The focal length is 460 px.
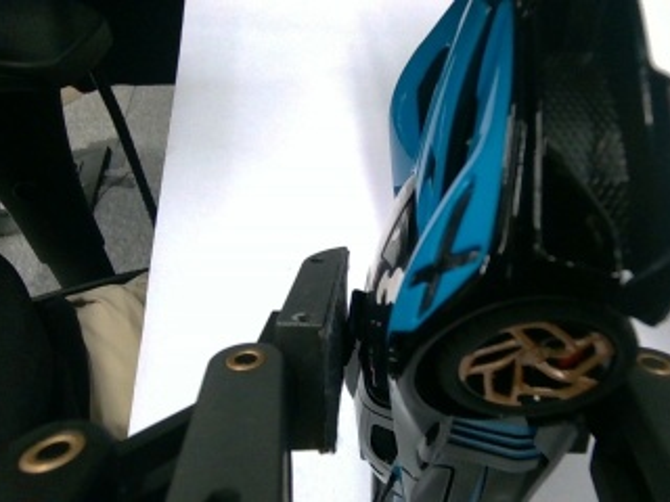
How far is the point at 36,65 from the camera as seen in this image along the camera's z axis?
0.311 m

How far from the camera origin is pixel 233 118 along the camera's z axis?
0.294m

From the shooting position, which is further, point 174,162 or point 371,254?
point 174,162

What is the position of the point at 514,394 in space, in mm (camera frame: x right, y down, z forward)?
(24, 20, 60)

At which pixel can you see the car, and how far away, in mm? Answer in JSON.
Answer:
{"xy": [478, 210], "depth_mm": 52}

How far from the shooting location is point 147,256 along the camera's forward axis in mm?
1154

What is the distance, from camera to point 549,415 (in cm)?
6.1

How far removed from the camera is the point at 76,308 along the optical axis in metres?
0.347

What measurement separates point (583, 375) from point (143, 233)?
1.261m

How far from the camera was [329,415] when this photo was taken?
74mm

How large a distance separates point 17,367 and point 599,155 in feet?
0.990

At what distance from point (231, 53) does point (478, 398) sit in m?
0.342

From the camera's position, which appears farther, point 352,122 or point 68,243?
point 68,243

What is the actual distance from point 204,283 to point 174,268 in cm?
1.9

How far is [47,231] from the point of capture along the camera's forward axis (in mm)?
463

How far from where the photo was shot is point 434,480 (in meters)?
0.075

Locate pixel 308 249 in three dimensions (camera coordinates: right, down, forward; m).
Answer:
(-0.012, -0.001, 0.222)

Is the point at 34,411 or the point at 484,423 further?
the point at 34,411

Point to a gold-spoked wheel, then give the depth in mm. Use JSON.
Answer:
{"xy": [526, 362], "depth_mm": 57}
